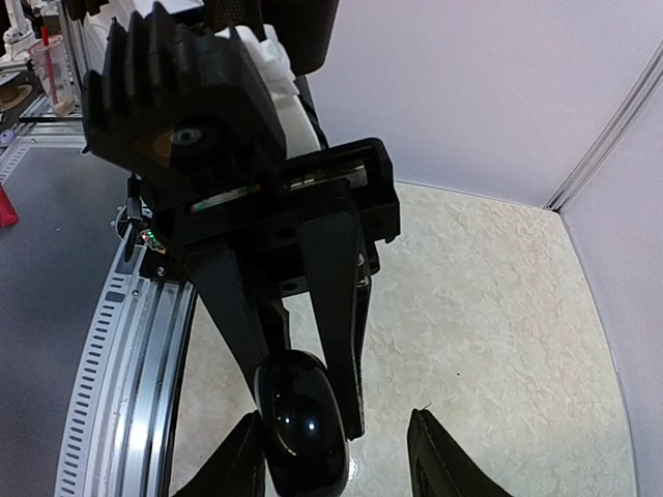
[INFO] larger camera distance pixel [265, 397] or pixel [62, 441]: Pixel [62, 441].
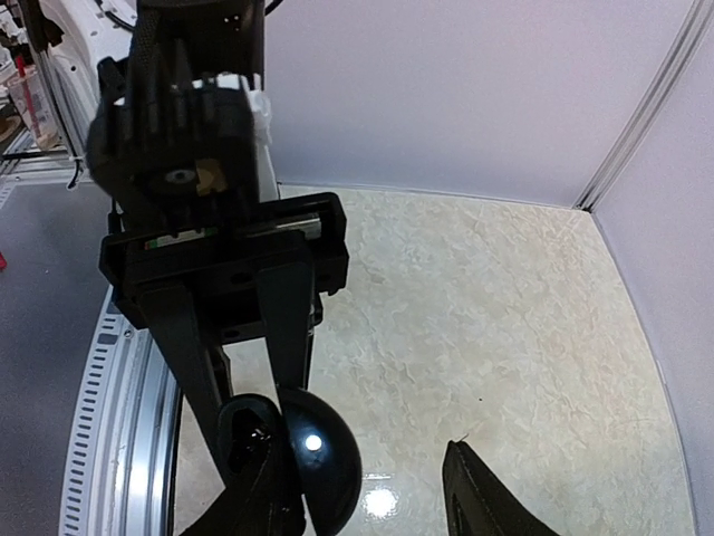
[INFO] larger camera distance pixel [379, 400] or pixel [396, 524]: Pixel [379, 400].
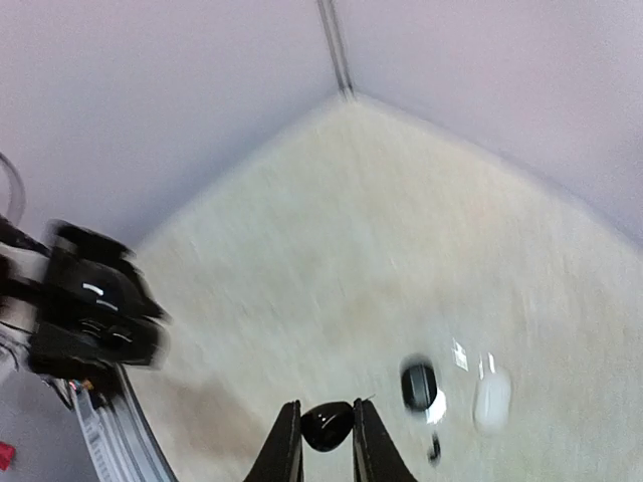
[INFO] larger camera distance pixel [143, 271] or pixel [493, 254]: Pixel [143, 271].
